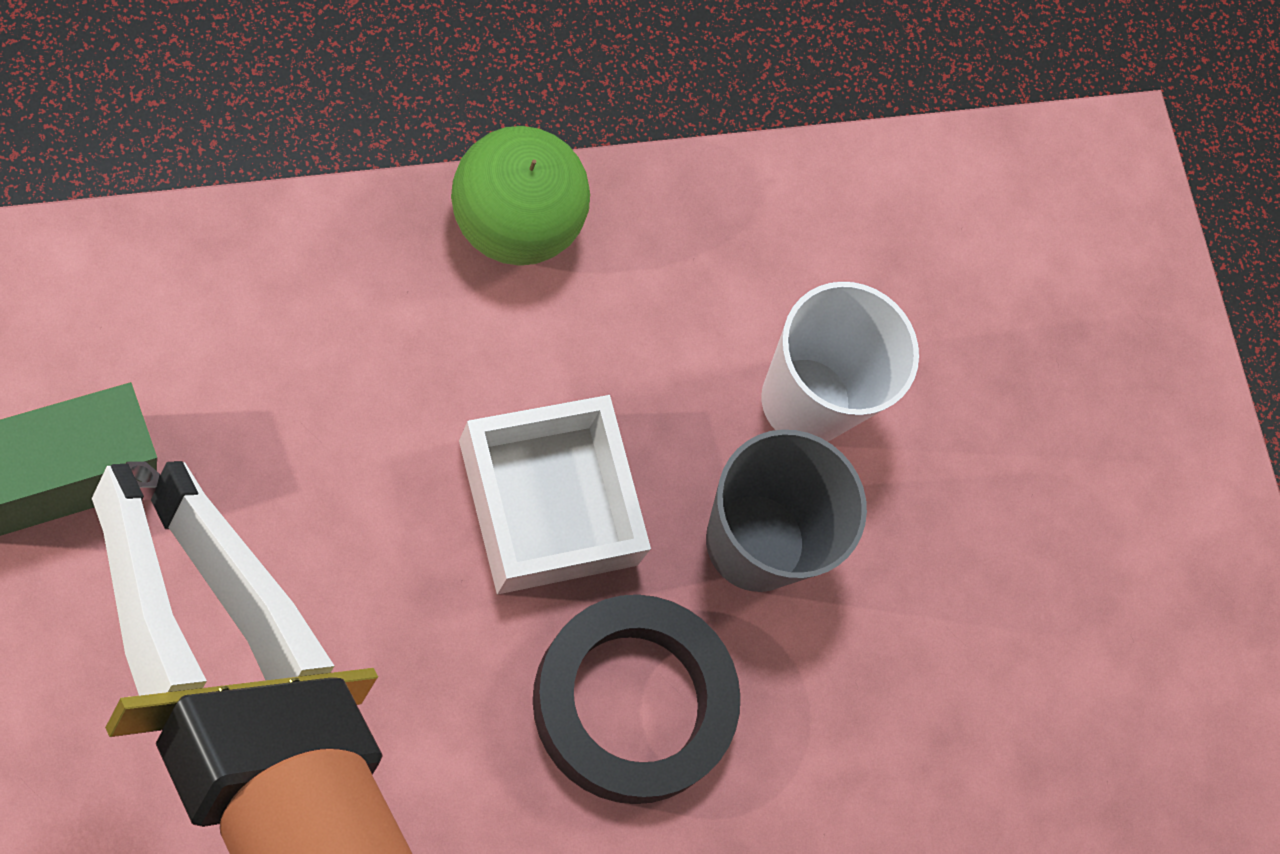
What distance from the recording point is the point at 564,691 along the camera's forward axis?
127.0 centimetres

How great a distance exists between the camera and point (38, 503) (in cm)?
122.7

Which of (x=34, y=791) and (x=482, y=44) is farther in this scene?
(x=482, y=44)

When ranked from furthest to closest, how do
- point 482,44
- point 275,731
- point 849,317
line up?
point 482,44 > point 849,317 > point 275,731

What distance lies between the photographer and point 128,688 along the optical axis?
1.244 m

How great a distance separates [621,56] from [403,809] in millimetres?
1145

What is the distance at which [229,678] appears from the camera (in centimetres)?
125.8

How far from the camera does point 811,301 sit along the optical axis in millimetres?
1312

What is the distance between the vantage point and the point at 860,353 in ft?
4.461

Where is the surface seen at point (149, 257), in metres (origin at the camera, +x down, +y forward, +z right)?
(-0.098, 1.326, -0.283)

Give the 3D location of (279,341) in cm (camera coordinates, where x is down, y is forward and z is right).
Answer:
(-4.9, 132.6, -20.8)

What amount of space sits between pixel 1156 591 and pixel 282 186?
578 mm

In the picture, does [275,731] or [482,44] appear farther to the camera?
[482,44]

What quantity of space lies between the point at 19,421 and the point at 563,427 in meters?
0.306

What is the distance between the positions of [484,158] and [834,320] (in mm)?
224

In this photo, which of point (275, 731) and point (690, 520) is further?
point (690, 520)

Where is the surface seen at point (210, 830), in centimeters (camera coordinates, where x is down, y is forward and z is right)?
(21.6, 123.0, -23.0)

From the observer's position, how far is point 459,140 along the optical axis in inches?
85.65

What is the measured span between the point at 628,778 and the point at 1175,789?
33.5 cm

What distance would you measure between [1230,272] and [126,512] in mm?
1551

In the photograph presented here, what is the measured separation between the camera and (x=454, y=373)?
1.342m

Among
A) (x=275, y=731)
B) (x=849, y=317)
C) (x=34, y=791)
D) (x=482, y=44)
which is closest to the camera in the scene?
(x=275, y=731)

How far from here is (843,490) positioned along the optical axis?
4.263 feet
